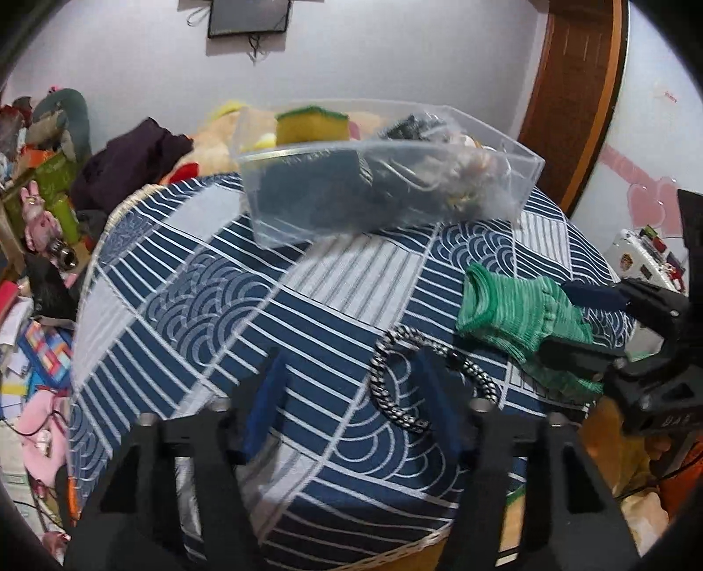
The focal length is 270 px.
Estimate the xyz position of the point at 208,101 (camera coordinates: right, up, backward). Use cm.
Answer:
(-75.9, 96.5, -103.2)

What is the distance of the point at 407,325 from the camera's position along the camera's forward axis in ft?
0.49

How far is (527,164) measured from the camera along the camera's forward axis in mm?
183

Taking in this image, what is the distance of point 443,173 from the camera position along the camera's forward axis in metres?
0.17

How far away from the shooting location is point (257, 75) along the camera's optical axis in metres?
1.04

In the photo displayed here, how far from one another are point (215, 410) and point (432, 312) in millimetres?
128

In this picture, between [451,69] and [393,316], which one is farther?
[451,69]

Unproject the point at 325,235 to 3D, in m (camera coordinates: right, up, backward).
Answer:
(-0.019, 0.035, -0.191)

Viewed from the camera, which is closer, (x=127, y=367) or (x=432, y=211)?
(x=127, y=367)

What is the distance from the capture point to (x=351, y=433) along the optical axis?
10.9 centimetres

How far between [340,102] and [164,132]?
528 mm

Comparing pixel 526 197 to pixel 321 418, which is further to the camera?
pixel 526 197

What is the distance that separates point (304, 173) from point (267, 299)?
0.08 m

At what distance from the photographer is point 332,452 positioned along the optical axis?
0.10m

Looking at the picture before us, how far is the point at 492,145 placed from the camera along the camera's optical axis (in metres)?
0.23

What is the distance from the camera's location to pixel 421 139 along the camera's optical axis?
18.3 centimetres

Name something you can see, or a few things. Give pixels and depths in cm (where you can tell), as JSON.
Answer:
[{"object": "metal chain bracelet", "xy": [396, 391]}, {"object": "yellow-green sponge", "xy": [312, 125], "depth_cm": 16.8}, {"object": "clear plastic bin", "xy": [382, 193]}, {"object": "blue patterned table", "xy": [246, 308], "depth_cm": 15.1}, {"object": "wooden door", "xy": [567, 88]}]

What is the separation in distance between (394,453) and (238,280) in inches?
5.32
